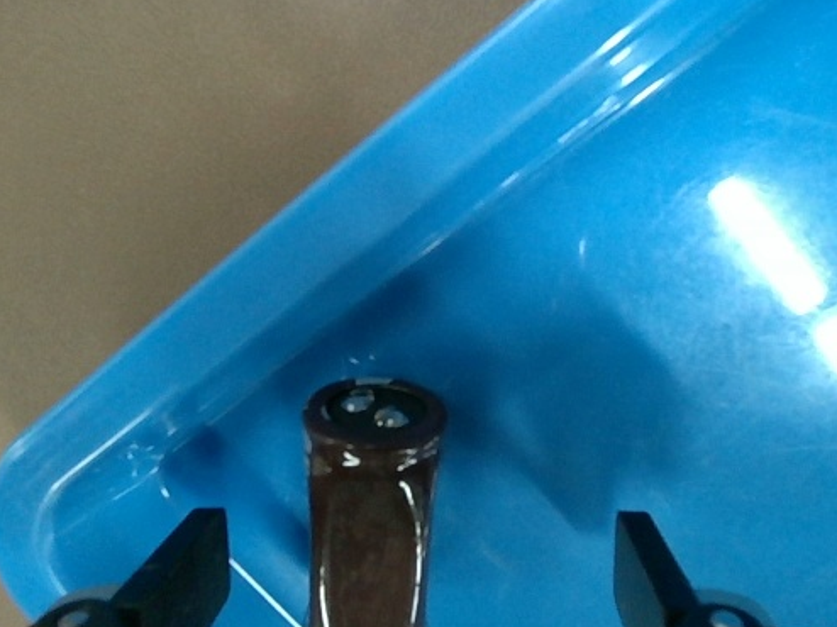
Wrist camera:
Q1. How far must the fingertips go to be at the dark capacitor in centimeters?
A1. around 4.0 centimetres

